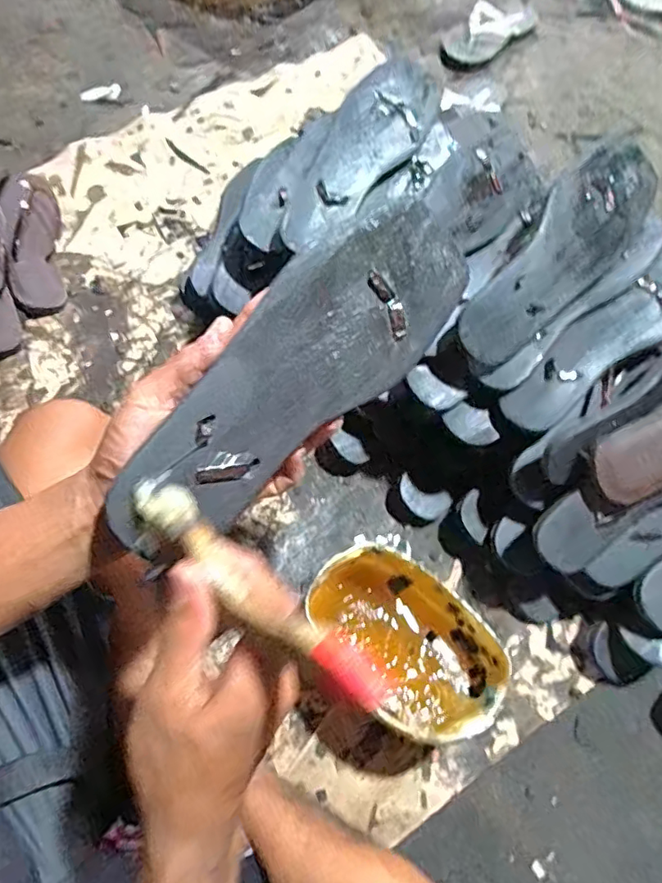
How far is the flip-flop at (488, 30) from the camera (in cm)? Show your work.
Endpoints: (445, 64), (526, 5)
Physical span ≈ 19.9 cm
Span in the image = √((526 − 445)² + (64 − 5)²) = 100 px
Focal length ≈ 560 px
Distance = focal length × physical span / span in the image = 560 × 19.9 / 100 = 111.4 cm
